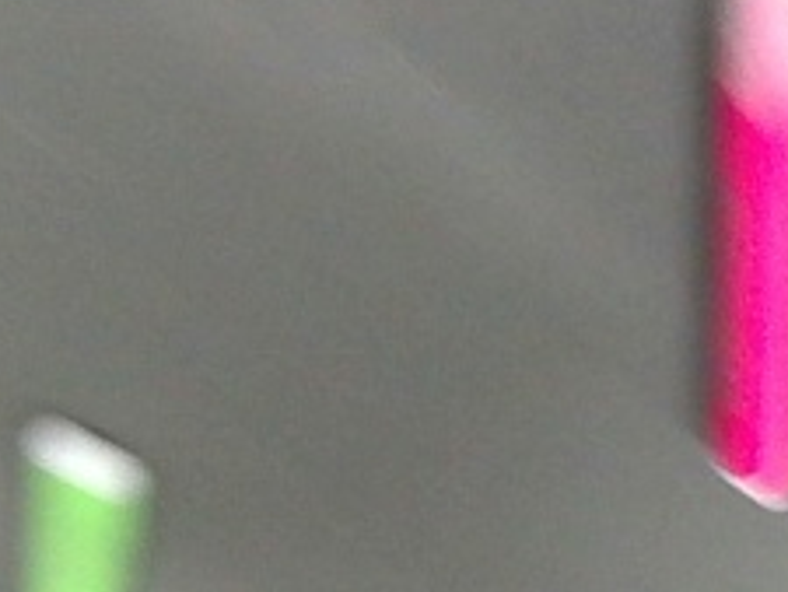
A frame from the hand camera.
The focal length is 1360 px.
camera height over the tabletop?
Approximately 234 mm
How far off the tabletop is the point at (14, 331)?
Approximately 0 mm
